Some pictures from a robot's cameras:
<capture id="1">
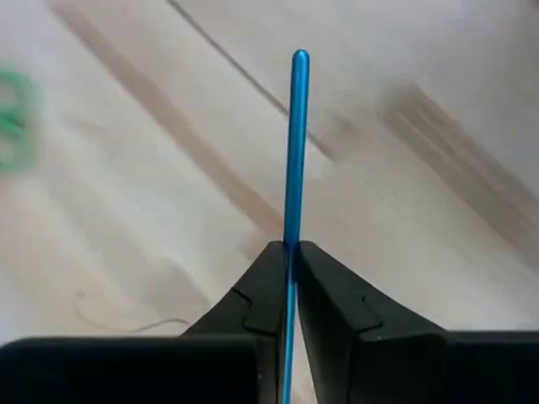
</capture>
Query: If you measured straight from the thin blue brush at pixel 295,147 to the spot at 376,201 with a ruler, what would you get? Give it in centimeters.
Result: around 6.2 centimetres
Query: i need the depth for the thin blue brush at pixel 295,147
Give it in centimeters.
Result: around 10.4 centimetres
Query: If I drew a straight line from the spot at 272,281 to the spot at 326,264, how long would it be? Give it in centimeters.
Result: around 1.7 centimetres
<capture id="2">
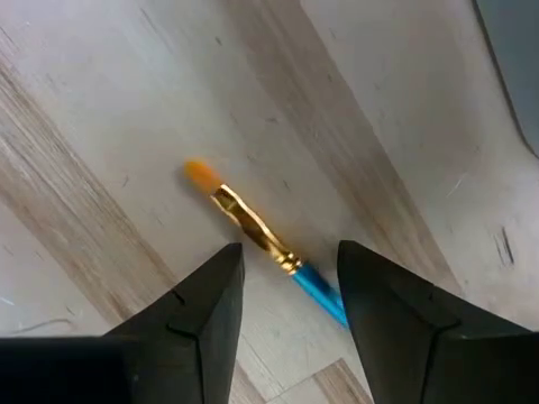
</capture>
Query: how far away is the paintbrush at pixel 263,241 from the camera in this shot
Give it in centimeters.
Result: around 10.5 centimetres
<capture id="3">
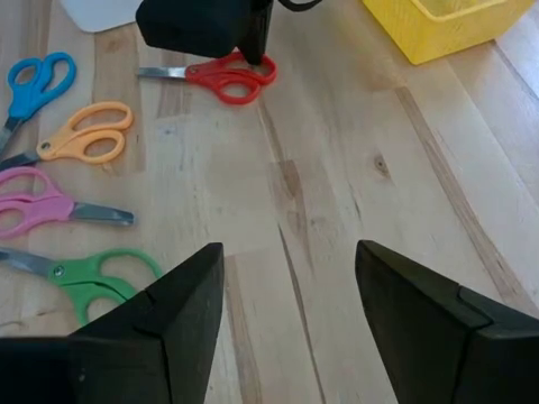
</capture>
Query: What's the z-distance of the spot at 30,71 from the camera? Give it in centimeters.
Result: around 32.9 centimetres
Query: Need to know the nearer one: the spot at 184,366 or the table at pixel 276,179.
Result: the spot at 184,366
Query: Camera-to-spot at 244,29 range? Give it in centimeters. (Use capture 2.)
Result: around 9.4 centimetres
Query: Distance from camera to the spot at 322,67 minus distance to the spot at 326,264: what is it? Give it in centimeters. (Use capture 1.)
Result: around 6.0 centimetres
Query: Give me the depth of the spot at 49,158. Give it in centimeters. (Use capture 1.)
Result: around 19.4 centimetres
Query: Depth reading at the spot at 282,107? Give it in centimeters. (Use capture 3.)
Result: around 29.9 centimetres
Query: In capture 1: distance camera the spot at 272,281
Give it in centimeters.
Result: around 8.0 centimetres
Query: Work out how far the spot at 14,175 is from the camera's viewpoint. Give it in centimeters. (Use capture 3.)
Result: around 27.7 centimetres
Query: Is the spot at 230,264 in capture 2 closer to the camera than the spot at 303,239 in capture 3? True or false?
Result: true
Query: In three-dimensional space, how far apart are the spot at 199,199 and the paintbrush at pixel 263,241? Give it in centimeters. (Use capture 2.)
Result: around 2.2 centimetres
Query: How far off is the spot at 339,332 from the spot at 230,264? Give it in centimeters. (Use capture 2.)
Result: around 4.7 centimetres
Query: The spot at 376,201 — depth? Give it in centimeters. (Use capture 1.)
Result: around 15.2 centimetres
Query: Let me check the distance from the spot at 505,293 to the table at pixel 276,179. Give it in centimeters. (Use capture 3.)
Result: around 16.3 centimetres
